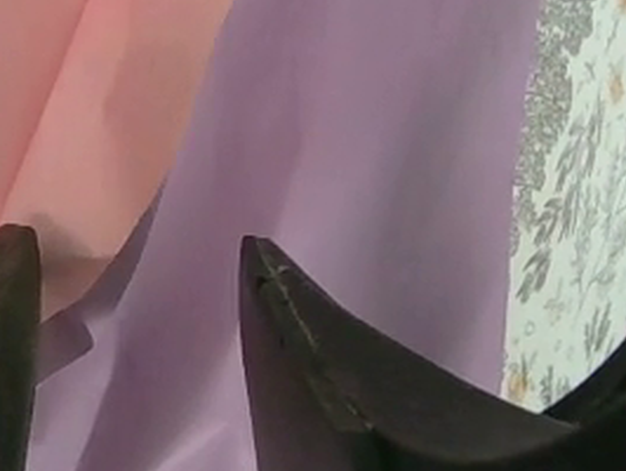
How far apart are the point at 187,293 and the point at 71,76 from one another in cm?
5.9

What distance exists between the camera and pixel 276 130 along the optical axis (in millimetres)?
224

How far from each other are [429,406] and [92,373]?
0.377ft

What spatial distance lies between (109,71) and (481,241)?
0.160 meters

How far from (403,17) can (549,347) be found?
18.3 cm

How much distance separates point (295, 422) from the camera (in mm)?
95

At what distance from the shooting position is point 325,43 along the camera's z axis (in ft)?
0.770

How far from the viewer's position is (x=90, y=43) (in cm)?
17.3

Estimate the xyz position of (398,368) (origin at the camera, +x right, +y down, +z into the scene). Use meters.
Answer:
(0.008, 0.013, 0.094)

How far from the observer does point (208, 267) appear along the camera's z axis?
0.212 metres

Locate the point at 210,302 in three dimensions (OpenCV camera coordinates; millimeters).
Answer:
(-24, 15, 215)

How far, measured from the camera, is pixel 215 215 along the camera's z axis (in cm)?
21.1

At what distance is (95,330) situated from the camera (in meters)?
0.183

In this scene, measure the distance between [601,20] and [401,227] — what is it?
0.181 meters

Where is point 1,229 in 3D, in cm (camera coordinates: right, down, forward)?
(-4.9, -0.1, 14.2)

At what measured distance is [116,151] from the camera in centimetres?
17.7

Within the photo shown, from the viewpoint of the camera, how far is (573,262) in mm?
410

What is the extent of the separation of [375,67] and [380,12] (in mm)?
15
